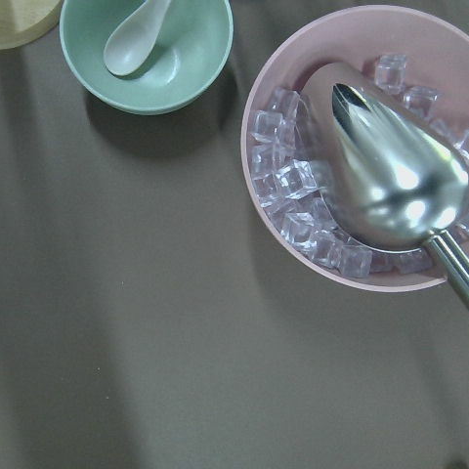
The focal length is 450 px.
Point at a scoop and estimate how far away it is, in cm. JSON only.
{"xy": [394, 180], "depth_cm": 30.6}
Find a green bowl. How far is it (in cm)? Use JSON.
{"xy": [188, 59], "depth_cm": 40.2}
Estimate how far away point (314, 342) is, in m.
0.389
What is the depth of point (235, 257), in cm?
39.5
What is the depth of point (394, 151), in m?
0.310
